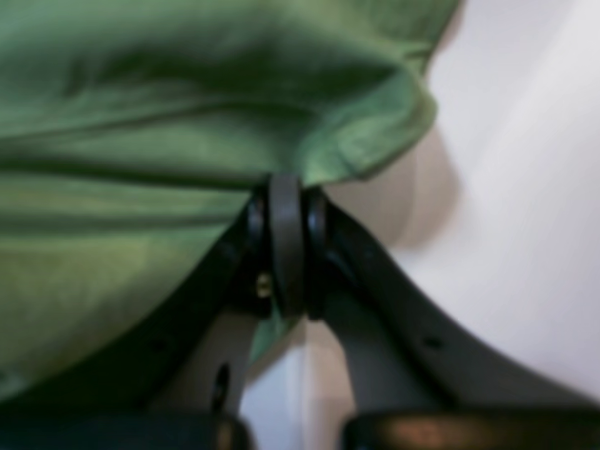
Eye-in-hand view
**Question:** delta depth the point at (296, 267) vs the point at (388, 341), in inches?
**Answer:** 1.2 inches

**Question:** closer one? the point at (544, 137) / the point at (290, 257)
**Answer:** the point at (290, 257)

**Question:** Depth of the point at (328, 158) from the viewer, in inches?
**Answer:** 4.3 inches

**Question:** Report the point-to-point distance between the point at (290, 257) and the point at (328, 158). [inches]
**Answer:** 1.5 inches

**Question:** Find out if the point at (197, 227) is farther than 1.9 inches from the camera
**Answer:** yep

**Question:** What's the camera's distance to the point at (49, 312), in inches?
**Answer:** 4.3 inches

